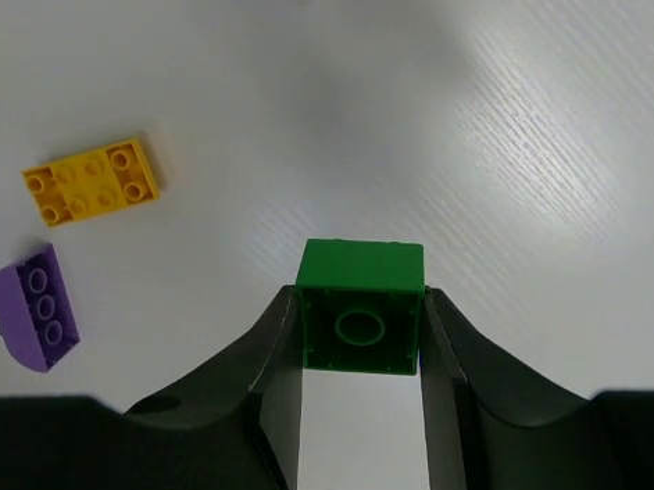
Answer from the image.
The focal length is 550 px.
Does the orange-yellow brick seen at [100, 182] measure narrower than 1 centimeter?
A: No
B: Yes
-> A
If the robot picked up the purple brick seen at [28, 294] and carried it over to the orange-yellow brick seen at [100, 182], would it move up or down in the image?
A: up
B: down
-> A
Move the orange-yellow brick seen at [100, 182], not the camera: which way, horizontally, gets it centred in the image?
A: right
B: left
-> A
